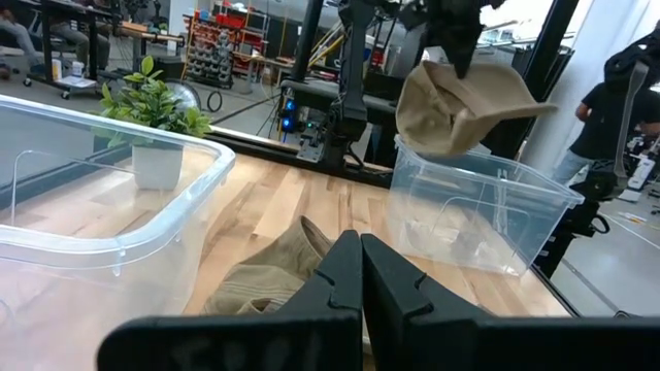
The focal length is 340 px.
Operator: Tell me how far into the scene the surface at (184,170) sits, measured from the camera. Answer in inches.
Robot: Roughly 11.7 inches from the viewpoint.
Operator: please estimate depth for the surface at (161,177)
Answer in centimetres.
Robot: The camera is 29.9 centimetres from the surface at (161,177).
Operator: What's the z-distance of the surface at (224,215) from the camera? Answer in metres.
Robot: 0.392 metres or so.
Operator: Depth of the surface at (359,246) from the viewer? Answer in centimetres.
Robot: That's 9.2 centimetres.
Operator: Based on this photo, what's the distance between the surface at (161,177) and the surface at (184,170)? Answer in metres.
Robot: 0.023 metres or so.
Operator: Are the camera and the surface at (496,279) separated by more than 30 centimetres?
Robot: Yes.
